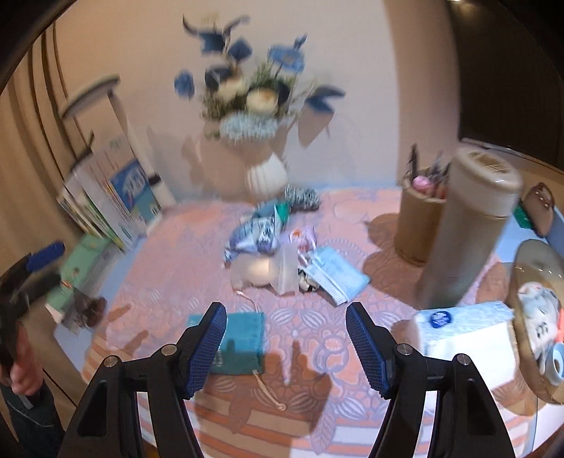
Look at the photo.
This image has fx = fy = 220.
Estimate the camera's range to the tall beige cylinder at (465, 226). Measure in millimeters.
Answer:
135mm
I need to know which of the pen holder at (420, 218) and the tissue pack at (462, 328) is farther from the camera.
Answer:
the pen holder
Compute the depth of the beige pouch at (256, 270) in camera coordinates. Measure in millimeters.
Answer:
307mm
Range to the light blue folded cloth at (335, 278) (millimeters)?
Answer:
280mm
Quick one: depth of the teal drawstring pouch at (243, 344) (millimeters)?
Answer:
253mm
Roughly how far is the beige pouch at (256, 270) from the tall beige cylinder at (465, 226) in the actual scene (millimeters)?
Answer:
263mm
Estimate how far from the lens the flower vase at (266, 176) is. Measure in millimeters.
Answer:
420mm
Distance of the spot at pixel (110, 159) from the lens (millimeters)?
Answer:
430mm
